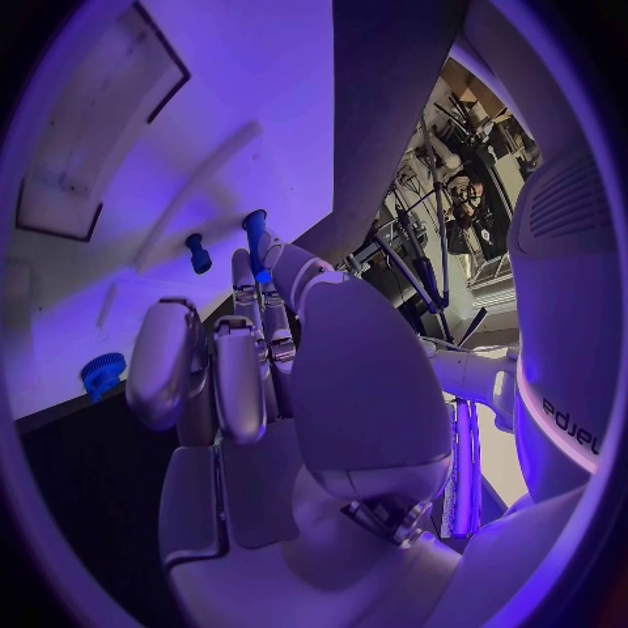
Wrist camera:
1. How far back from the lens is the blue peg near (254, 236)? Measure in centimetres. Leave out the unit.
12.2
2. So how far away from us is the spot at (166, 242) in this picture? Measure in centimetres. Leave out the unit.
8.9
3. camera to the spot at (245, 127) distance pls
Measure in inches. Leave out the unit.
2.7
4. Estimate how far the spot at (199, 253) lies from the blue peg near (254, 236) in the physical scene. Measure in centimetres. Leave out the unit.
4.1
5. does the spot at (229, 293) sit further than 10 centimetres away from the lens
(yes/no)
Yes
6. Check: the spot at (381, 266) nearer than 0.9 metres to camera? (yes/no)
No
